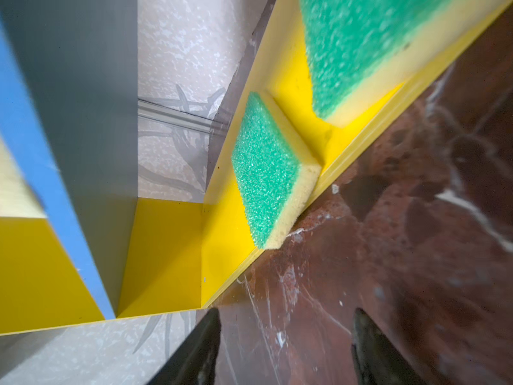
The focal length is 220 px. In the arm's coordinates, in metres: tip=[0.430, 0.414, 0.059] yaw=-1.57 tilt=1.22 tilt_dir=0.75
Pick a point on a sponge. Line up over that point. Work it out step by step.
Sponge: at (276, 169)
Spot straight below the gripper: (354, 308)
Offset right in the picture ≈ -0.023 m
Offset up in the picture ≈ 0.076 m
Picture right, in the arm's axes = (cos(yaw), sin(yaw)) = (cos(-1.57), sin(-1.57)) = (0.001, -1.000)
Picture up, in the arm's axes = (-sin(yaw), cos(yaw)) = (1.000, 0.001)
Move = offset right × picture right + offset up × picture up = -0.023 × (0.001, -1.000) + 0.076 × (1.000, 0.001) = (0.076, 0.023) m
Goal = tip + move = (0.430, 0.414) + (0.076, 0.023) = (0.506, 0.437) m
Distance to move = √(0.076² + 0.023²) = 0.079 m
Already lined up (within 0.02 m)? 0.079 ≥ 0.02, so no
